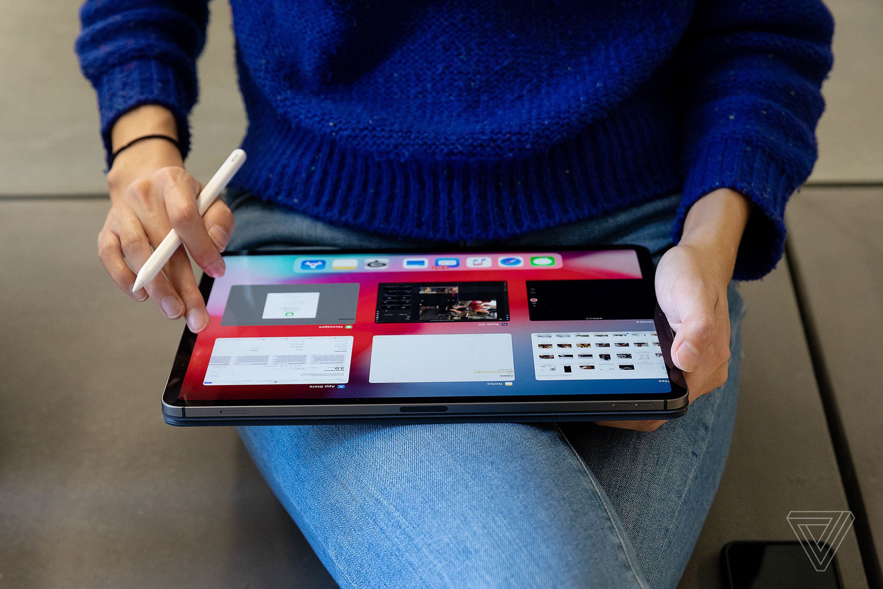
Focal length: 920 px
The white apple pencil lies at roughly 54.2 cm from the camera.
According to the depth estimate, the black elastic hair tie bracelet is 60.0 cm from the camera.
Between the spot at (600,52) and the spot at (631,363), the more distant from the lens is the spot at (600,52).
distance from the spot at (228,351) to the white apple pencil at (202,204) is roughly 9.0 cm
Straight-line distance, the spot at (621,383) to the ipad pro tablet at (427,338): 11.2 cm.
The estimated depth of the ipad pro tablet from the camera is 52.6 cm.
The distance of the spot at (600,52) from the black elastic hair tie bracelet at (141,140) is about 30.7 cm.
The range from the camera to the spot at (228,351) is 52.3 cm.
